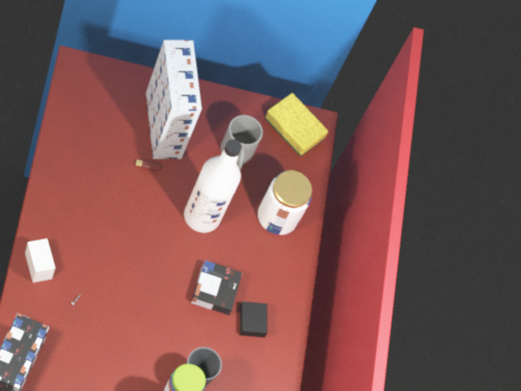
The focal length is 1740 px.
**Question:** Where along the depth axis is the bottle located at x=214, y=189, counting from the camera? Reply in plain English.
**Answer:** In camera coordinates, the bottle located at x=214, y=189 has a depth of 335 cm.

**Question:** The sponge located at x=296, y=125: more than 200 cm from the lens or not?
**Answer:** Yep

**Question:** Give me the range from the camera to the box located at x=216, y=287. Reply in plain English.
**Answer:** The camera's distance to the box located at x=216, y=287 comes out to 343 cm.

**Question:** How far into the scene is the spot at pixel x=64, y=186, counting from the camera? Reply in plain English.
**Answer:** From the lens, the spot at pixel x=64, y=186 is about 349 cm away.

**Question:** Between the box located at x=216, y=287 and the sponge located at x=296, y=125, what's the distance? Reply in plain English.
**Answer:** From the box located at x=216, y=287 to the sponge located at x=296, y=125 it is 42 cm.

